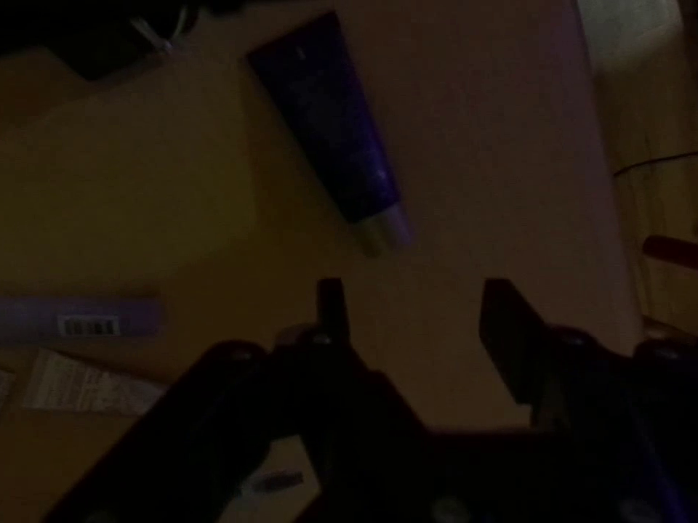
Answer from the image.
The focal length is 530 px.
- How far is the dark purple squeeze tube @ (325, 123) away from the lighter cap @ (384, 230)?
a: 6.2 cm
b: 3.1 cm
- a
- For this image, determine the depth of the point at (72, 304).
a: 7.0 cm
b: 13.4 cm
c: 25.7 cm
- c
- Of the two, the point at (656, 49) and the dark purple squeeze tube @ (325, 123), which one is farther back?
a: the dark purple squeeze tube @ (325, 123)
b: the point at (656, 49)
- b
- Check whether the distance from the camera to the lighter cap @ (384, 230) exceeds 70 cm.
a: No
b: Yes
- a
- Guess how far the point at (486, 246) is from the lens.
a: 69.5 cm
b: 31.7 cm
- b
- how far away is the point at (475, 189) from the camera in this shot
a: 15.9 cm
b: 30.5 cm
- b
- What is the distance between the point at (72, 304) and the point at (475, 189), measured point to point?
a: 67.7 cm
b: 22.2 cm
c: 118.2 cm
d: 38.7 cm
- b
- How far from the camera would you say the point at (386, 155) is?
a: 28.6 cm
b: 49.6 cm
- a
